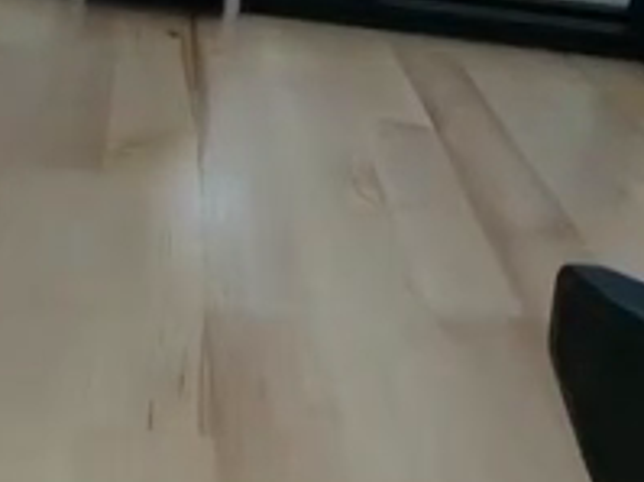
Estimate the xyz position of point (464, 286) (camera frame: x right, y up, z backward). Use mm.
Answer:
(59, -18, -469)

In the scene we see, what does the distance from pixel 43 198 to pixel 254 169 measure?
0.373 feet

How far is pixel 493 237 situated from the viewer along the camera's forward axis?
0.514m

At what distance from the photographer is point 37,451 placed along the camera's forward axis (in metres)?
0.326

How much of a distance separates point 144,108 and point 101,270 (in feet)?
0.549

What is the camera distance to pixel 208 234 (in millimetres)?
463

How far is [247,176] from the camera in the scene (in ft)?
1.698

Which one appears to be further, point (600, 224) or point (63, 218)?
point (600, 224)

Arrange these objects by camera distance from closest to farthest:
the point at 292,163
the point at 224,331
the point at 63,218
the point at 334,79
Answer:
the point at 224,331, the point at 63,218, the point at 292,163, the point at 334,79

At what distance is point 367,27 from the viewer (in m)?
0.762

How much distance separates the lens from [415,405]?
38.9cm

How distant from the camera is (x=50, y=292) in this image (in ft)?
1.307

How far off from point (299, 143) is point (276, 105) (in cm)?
4.9

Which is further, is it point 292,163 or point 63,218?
point 292,163

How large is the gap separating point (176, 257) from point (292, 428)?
10.9cm

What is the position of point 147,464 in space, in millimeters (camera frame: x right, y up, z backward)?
(-56, -70, -333)

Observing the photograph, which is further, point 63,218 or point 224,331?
point 63,218

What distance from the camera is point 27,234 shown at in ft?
1.417

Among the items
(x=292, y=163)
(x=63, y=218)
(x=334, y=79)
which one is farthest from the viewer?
(x=334, y=79)

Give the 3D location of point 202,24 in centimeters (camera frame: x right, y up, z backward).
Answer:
(-8.2, 14.7, -69.9)

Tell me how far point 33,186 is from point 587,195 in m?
0.289

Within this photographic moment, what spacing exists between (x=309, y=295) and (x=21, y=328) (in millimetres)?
120

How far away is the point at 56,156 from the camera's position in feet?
1.624
